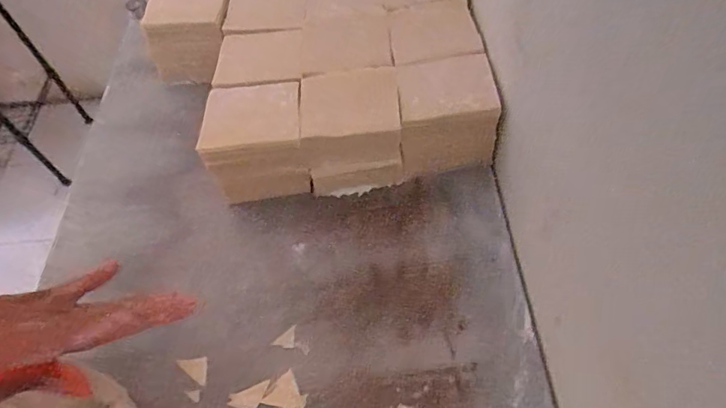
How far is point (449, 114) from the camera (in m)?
0.356
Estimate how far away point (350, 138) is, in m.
0.363
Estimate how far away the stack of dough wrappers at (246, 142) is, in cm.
41.1
